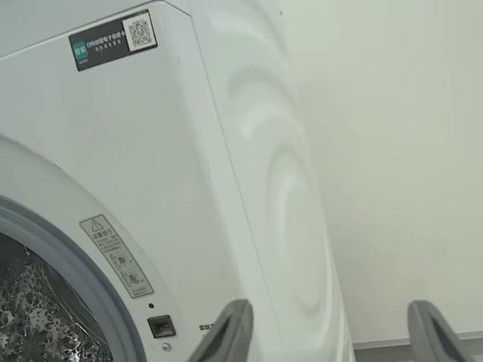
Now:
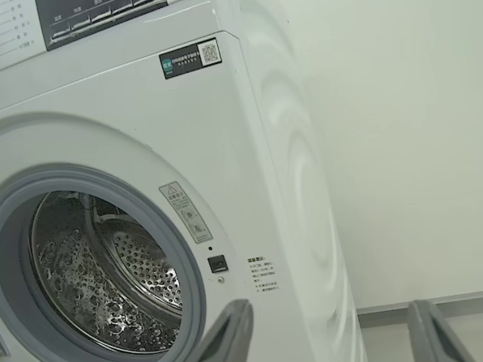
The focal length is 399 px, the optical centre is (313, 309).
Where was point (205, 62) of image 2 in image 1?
[133, 47]
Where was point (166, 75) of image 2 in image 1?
[79, 66]
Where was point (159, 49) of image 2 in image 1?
[69, 28]
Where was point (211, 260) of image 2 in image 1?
[153, 321]
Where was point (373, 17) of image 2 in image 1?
[384, 12]
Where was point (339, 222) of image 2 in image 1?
[339, 245]
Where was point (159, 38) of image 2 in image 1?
[69, 12]
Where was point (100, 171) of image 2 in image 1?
[2, 197]
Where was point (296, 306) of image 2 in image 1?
out of view
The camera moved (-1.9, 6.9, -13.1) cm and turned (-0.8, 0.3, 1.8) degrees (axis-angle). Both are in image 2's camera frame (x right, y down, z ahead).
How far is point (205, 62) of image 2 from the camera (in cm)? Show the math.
Match in image 1: (133, 47)
Lens distortion: too large to triangulate
Estimated depth ≈ 38.8 cm
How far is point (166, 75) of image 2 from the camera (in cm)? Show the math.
Match in image 1: (79, 66)
Lens distortion: too large to triangulate
Estimated depth ≈ 39.6 cm
